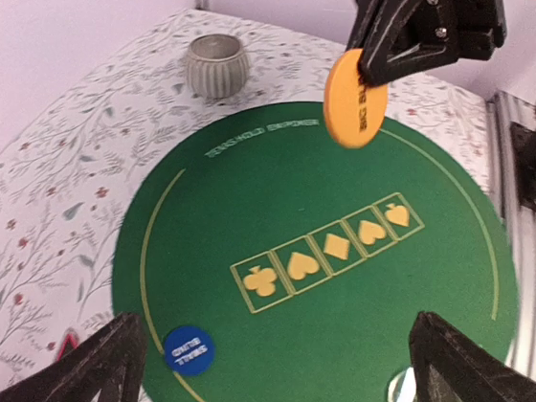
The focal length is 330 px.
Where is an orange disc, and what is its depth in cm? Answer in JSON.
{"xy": [359, 111], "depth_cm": 14.7}
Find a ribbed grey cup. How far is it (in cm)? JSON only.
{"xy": [216, 63], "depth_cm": 42.5}
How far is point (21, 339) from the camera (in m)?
0.244
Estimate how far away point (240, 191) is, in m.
0.382
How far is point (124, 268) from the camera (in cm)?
31.2
